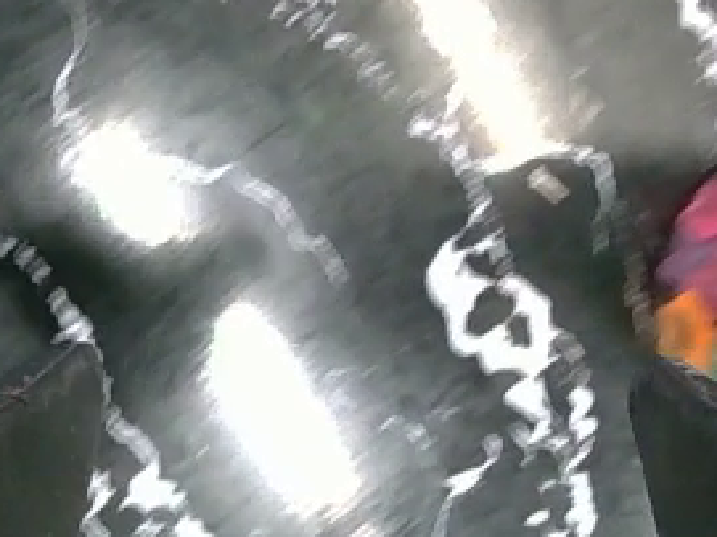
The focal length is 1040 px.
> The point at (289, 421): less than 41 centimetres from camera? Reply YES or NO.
YES.
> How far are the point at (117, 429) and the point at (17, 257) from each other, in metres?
0.043 metres.
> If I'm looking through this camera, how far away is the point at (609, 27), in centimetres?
26.5 centimetres.
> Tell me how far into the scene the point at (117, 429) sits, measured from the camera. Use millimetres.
225 millimetres.
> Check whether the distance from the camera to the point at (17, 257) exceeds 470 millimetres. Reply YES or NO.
NO.
